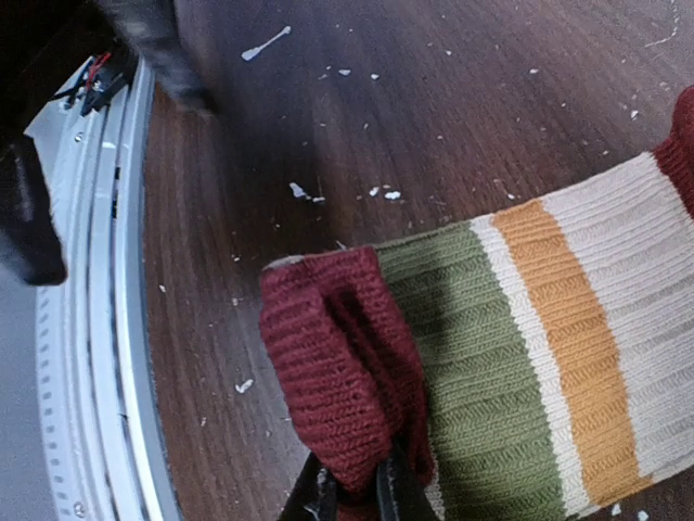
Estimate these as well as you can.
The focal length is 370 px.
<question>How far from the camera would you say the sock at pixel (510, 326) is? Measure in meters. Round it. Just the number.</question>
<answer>0.09</answer>
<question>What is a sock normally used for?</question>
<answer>It is worn on the foot to keep it warm and comfortable.</answer>
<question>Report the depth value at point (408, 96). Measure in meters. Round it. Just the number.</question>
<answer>0.13</answer>
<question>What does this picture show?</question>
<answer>A striped knitted sock in dark red, green, white and orange lies on a dark wood-look surface with pale marks, with dark gripper parts at the edges of the view.</answer>
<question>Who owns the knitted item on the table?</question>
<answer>The photo can't show that.</answer>
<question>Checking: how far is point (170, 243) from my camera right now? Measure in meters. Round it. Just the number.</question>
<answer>0.16</answer>
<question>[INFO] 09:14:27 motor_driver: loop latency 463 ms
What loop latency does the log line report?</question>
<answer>463 ms</answer>
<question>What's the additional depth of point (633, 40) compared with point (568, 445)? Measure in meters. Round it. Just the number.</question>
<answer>0.02</answer>
